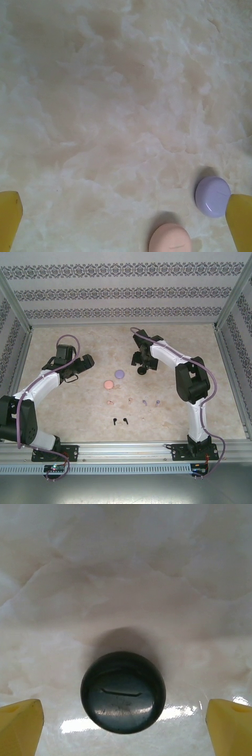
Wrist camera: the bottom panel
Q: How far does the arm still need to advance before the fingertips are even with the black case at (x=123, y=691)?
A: 18mm
